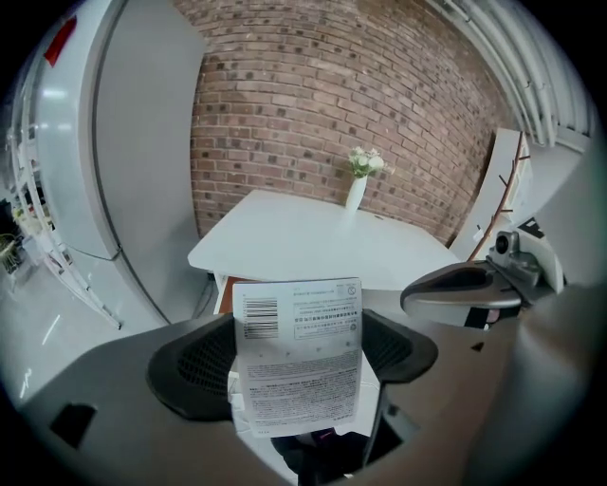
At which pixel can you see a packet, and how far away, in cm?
column 296, row 356, 8.5 centimeters
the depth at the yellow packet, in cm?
Not in frame
